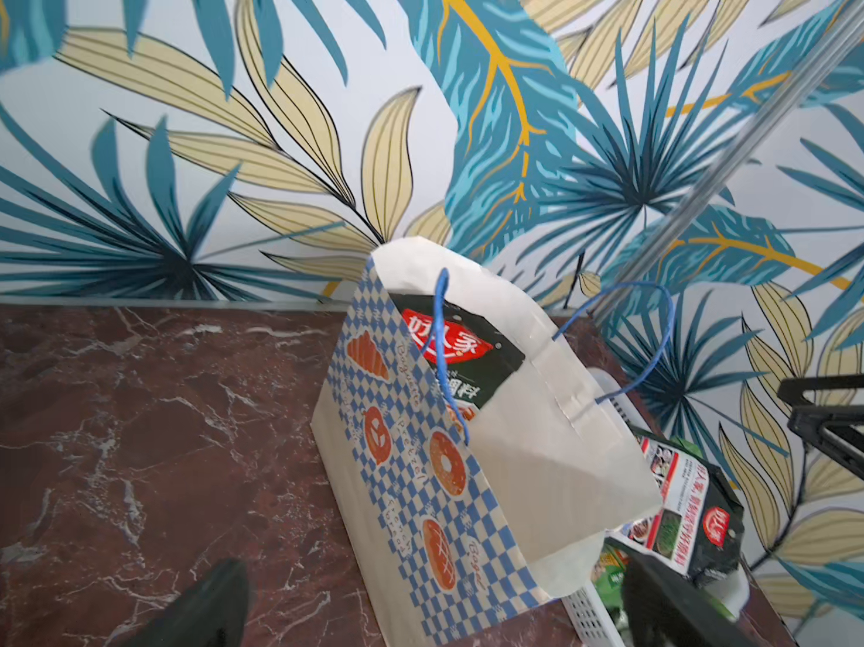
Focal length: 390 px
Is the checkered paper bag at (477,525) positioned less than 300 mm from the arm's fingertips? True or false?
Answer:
true
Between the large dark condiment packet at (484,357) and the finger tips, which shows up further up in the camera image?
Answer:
the large dark condiment packet at (484,357)
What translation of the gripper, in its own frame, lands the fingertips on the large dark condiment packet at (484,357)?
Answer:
54 mm to the right, then 110 mm down, then 313 mm forward
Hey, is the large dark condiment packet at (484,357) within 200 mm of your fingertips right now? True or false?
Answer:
false
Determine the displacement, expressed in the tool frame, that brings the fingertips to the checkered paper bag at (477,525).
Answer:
29 mm to the right, then 133 mm down, then 127 mm forward
